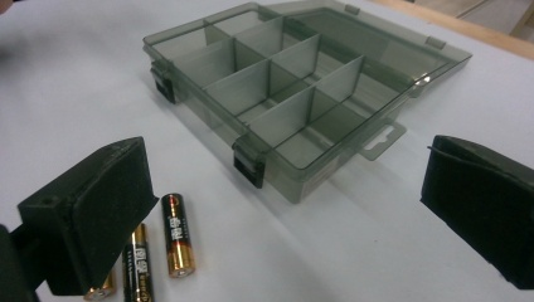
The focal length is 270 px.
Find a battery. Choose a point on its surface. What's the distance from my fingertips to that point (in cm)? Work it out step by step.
Where the fingertips would meet: pixel (288, 166), depth ≈ 11.2 cm
Battery: pixel (180, 258), depth ≈ 15.0 cm
Forward = object depth - fingertip depth = 15.0 - 11.2 = 3.8 cm
Right of the fingertips ≈ -5.6 cm
Down from the fingertips ≈ 5.3 cm
Total distance = √(forward² + right² + down²) = √(3.8² + (-5.6)² + 5.3²) = 8.6 cm
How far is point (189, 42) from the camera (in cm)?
26.1
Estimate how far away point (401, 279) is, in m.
0.15
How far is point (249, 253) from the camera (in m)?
0.16
